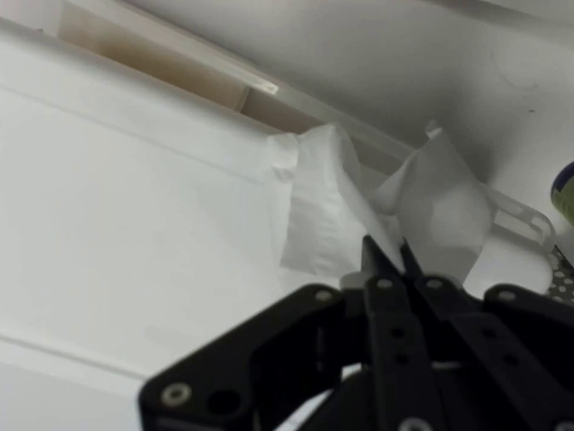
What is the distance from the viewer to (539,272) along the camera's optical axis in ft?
0.699

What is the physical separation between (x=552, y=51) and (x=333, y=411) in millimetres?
296

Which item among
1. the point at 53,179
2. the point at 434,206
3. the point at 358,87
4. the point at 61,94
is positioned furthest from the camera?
the point at 358,87

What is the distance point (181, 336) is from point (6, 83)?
16.0 cm

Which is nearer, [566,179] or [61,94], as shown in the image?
[61,94]

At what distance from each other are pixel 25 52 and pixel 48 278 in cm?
12.8

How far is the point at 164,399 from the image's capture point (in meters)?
0.084

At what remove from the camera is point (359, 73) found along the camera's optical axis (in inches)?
11.67

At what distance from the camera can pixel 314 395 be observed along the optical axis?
0.116 meters

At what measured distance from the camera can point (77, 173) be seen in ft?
0.706

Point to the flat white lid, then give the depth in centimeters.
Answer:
[95, 209], 22.5 centimeters

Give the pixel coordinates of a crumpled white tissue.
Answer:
(323, 209)

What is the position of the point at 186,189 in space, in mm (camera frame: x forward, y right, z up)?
(213, -48, 13)

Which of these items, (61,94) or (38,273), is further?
(38,273)

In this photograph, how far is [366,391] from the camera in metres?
0.087

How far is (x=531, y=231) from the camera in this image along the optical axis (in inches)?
8.53

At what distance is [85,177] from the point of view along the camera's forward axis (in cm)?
21.7

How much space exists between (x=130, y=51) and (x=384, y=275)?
23.6 cm

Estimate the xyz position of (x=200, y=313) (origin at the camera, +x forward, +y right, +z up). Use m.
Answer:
(0.256, -0.050, -0.057)
